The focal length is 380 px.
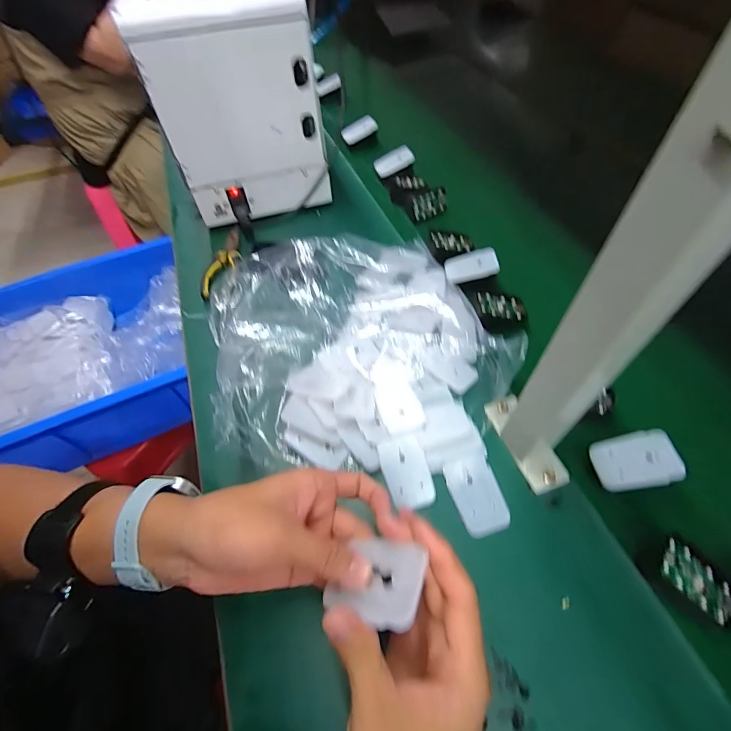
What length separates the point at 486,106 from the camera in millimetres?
2012

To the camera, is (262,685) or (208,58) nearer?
(262,685)

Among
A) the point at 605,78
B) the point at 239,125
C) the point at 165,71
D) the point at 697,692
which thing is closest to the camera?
the point at 697,692

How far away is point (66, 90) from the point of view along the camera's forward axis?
41.02 inches

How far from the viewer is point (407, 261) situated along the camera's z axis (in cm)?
54.2

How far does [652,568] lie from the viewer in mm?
329

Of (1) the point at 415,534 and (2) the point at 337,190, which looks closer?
(1) the point at 415,534

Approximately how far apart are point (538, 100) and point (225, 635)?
2.377 metres

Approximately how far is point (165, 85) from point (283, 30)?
0.519 feet

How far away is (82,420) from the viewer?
604 mm

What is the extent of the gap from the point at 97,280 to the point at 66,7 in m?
0.689

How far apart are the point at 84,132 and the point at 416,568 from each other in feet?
4.837

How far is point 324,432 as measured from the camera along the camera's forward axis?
0.400 metres

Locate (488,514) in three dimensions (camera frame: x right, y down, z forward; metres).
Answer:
(0.114, 0.139, 0.355)

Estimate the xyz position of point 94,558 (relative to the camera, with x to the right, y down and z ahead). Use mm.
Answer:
(-190, 135, 268)

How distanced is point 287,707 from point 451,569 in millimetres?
196

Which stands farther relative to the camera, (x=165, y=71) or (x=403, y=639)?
(x=165, y=71)

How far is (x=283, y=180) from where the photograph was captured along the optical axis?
0.602 m

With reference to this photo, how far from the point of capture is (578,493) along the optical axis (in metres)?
0.374

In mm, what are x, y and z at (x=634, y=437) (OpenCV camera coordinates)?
(261, 70, 372)

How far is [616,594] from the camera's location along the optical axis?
323 millimetres

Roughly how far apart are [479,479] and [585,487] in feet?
0.342

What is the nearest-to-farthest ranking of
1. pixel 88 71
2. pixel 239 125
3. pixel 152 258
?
1. pixel 239 125
2. pixel 152 258
3. pixel 88 71
